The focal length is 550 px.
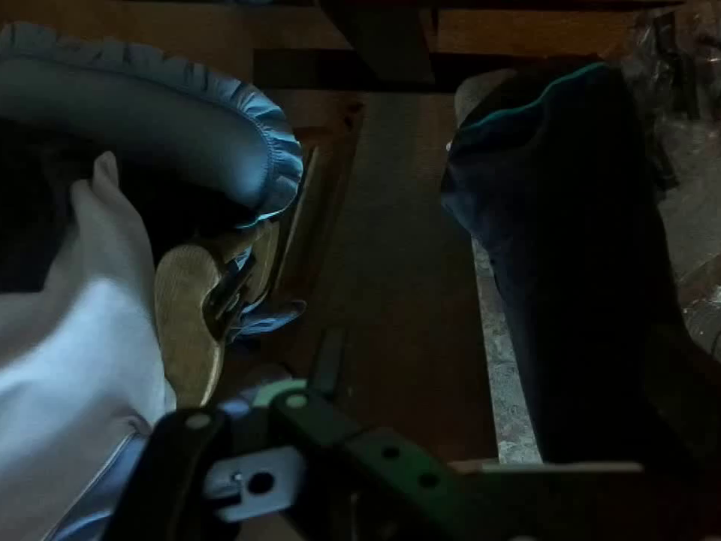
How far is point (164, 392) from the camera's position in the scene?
1.925 feet

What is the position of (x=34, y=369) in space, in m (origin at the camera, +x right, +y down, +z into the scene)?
(-0.310, 0.095, 0.547)

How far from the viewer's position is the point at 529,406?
21.23 inches

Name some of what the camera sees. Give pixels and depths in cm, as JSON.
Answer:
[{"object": "wooden armrest", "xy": [186, 324], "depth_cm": 55.9}, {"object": "blue cushion", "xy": [131, 121], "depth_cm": 75.8}]

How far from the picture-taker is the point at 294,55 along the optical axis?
3.538 feet

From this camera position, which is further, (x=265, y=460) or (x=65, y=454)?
(x=65, y=454)

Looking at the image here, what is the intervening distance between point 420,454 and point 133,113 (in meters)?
0.774

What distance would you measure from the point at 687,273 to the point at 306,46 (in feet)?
2.779

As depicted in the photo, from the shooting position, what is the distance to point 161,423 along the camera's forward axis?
0.359 feet

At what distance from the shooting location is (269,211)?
2.466 ft

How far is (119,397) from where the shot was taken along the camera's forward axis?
0.585 metres

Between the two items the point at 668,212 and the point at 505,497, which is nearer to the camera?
the point at 505,497

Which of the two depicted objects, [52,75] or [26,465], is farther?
[52,75]

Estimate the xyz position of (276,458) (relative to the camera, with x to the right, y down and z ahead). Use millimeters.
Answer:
(-17, 38, 113)

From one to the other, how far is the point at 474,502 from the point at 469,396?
1.199m

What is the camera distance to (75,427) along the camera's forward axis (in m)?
0.573

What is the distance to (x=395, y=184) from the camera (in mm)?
1160

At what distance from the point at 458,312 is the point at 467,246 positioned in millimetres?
146
